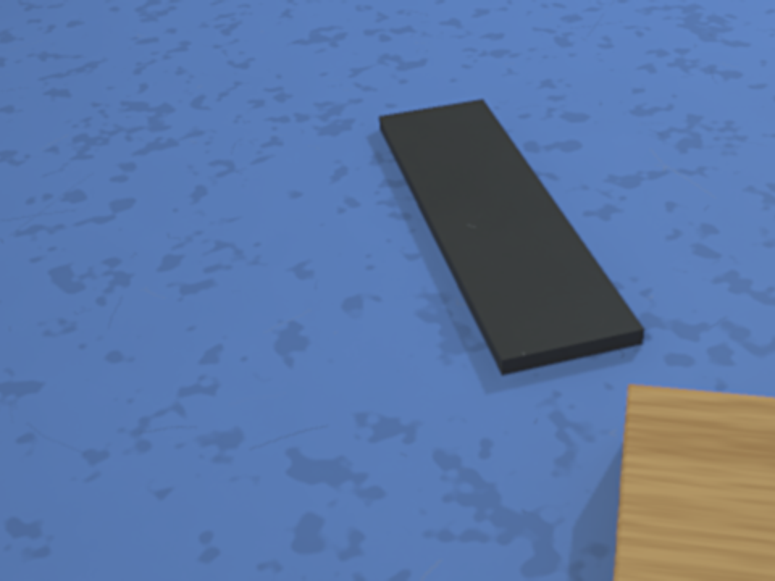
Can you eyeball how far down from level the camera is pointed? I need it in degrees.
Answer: 37
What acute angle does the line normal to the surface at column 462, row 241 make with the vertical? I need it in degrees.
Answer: 0
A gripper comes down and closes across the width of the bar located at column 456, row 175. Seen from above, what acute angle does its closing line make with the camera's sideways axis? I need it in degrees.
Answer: 10
